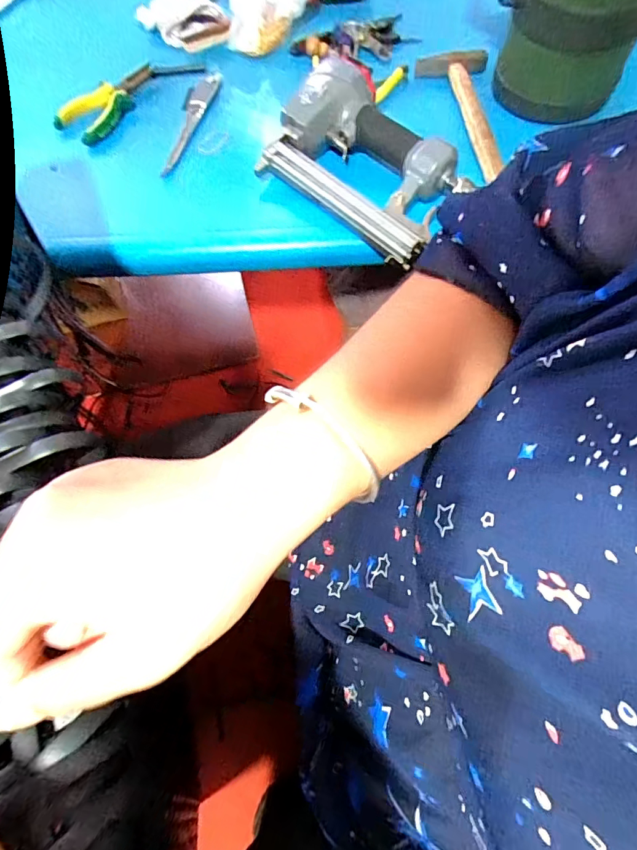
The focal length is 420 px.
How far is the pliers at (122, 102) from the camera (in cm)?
55.4
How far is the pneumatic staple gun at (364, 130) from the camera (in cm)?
46.5
